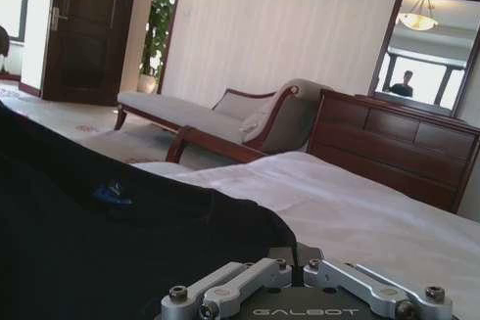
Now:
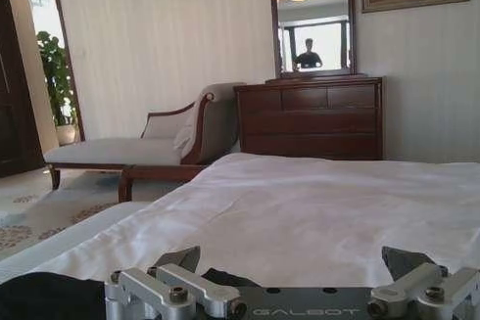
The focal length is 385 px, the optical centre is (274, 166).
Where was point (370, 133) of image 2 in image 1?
[450, 186]
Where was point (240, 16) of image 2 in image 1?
[353, 21]
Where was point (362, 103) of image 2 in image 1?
[453, 151]
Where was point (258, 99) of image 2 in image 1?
[341, 109]
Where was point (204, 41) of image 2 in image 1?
[307, 35]
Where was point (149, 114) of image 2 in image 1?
[227, 90]
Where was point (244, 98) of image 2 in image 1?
[328, 104]
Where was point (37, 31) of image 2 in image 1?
out of view
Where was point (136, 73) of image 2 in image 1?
[230, 47]
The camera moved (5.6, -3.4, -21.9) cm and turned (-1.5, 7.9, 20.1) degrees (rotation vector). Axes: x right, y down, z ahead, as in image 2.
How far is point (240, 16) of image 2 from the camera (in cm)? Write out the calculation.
Match in image 1: (353, 21)
Lens distortion: small
Corrected for the turn = (353, 21) rotated by (1.5, -7.9, -20.1) degrees = (244, 2)
Shift in y = 2 - 16 = -14 px
Pixels from centre = 2 - 166 = -164 px
Depth = (focal length * move down - pixels from centre * move ahead) / shift = (385 * (-3.4) - (-164) * (-21.9)) / (-14) = (-1309 - 3591.6) / (-14) = -4900.6 / (-14) = 350.0 cm
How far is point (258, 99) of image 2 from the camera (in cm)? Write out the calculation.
Match in image 1: (341, 109)
Lens distortion: small
Corrected for the turn = (341, 109) rotated by (1.5, -7.9, -20.1) degrees = (263, 89)
Shift in y = 89 - 99 = -10 px
Pixels from centre = 89 - 166 = -77 px
Depth = (focal length * move down - pixels from centre * move ahead) / shift = (385 * (-3.4) - (-77) * (-21.9)) / (-10) = (-1309 - 1686.3) / (-10) = -2995.3 / (-10) = 299.5 cm
